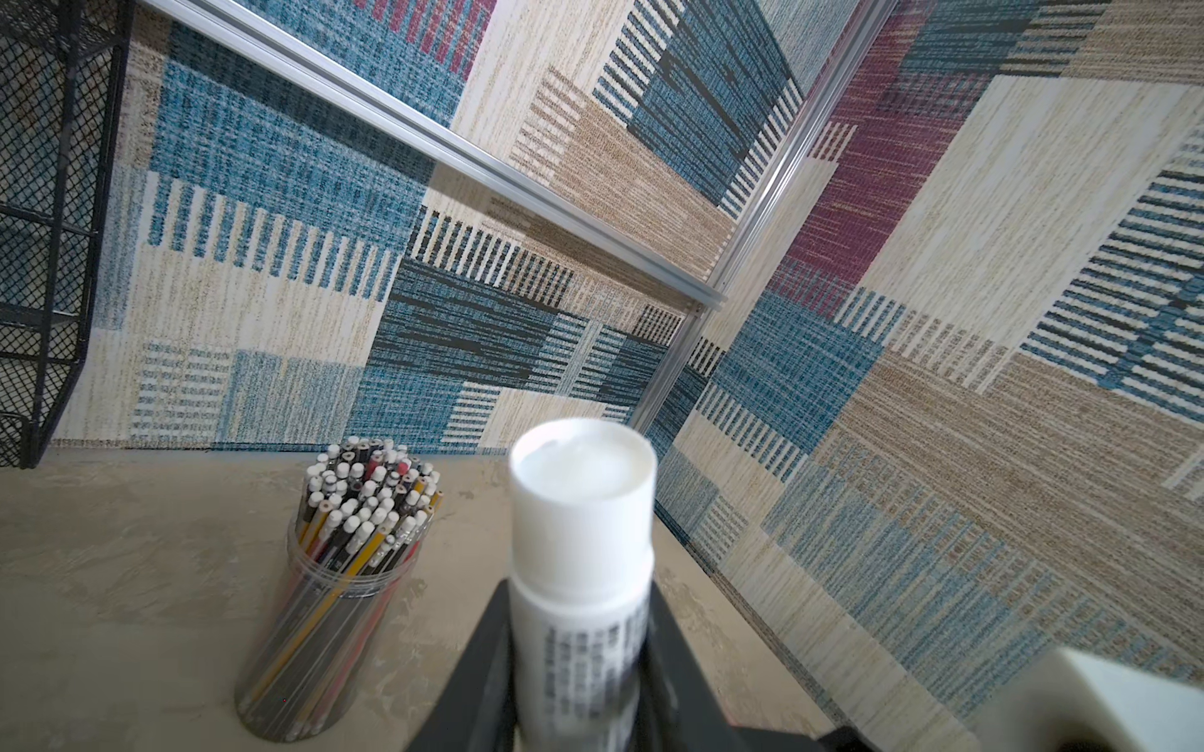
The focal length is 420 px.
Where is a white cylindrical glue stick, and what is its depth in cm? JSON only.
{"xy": [574, 581], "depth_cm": 6.3}
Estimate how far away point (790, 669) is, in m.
0.652
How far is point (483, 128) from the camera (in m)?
0.473
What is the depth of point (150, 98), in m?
0.330
